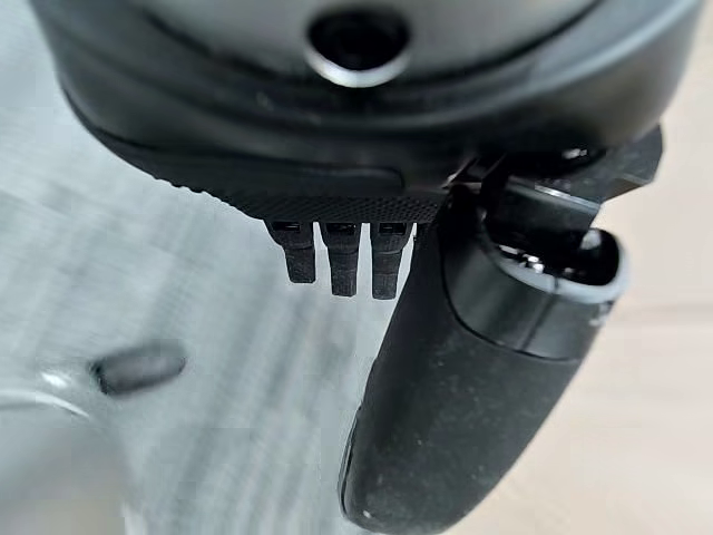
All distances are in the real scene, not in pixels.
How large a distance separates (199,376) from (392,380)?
1.850 feet

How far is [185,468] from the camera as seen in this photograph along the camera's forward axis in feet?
1.709

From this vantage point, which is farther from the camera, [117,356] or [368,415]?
[117,356]

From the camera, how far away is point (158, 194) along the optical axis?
539mm

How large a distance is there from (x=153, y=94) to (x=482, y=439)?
81 millimetres

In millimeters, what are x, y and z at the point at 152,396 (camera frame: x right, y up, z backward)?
(-330, -175, -509)

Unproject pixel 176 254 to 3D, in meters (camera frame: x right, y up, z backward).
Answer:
(-0.313, 0.040, -0.543)

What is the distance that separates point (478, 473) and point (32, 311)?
615mm

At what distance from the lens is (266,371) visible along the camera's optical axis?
1.937ft

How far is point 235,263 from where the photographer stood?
58.3cm

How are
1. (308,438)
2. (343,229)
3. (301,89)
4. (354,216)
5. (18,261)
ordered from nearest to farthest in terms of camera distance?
1. (301,89)
2. (354,216)
3. (343,229)
4. (18,261)
5. (308,438)

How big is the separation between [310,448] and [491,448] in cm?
62.2

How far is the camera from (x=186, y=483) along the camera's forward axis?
0.520 metres

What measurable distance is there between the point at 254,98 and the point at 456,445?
7.2cm

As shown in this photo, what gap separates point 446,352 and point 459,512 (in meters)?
0.051

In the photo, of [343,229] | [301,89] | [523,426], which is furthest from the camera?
[343,229]

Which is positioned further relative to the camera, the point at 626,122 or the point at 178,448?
the point at 178,448

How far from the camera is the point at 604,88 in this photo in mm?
43

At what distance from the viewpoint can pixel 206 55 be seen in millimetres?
43

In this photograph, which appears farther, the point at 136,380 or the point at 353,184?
the point at 136,380

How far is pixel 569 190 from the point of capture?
53 mm

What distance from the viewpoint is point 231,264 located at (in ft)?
1.901

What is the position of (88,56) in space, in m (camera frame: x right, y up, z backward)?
(-0.037, 0.029, -0.044)
